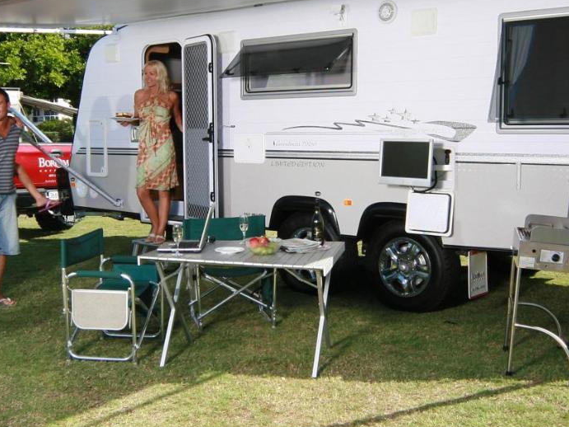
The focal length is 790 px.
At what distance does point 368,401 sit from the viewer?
4.23m

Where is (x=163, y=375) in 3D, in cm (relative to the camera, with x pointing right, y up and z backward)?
(-72, -97, -476)

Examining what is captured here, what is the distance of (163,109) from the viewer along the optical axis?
7.07 m

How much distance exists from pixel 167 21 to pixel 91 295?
319 centimetres

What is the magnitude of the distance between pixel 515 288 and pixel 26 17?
5.29 m

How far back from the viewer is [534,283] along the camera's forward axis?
6757 millimetres

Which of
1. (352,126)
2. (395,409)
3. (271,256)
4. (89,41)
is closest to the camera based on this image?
(395,409)

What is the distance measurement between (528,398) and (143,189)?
4.09 meters

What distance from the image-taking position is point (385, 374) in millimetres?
4637

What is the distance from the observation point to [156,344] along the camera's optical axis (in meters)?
5.37

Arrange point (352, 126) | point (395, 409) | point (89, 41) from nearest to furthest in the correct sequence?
1. point (395, 409)
2. point (352, 126)
3. point (89, 41)

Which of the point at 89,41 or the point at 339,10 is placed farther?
the point at 89,41

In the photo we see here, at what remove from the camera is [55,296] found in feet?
22.0

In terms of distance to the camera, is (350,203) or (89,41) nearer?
(350,203)

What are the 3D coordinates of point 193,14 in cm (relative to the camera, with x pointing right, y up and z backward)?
(-78, 170, -689)

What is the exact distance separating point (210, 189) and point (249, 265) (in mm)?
2163

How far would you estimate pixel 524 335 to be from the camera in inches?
208

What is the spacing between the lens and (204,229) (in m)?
4.88

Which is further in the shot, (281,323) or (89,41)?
(89,41)

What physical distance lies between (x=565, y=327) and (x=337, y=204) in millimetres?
1889

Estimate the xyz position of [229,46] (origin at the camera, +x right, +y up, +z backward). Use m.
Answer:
(-0.45, 1.37, -6.61)

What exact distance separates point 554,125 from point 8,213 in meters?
4.02

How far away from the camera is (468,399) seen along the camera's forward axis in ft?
13.8
